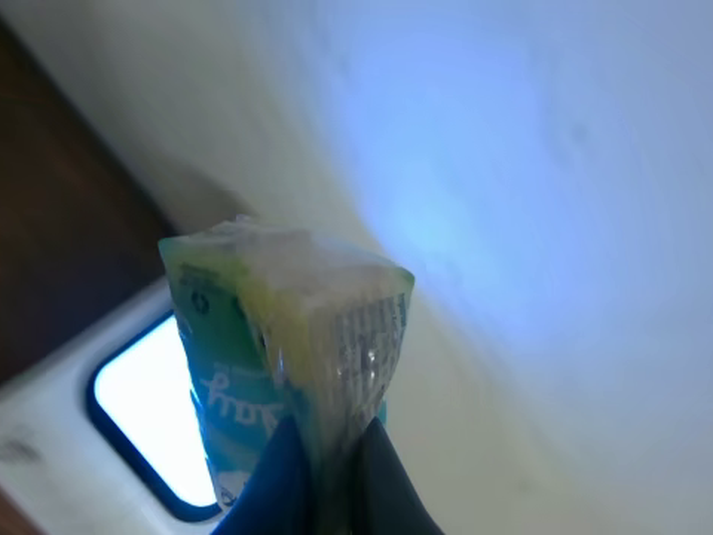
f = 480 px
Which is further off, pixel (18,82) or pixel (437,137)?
Pixel (18,82).
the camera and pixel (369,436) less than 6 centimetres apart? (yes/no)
No.
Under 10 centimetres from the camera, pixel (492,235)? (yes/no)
No.
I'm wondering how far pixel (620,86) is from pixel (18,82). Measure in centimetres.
Approximately 26.3 centimetres.
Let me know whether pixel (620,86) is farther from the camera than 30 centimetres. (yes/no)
No.
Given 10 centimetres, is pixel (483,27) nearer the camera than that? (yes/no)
No.
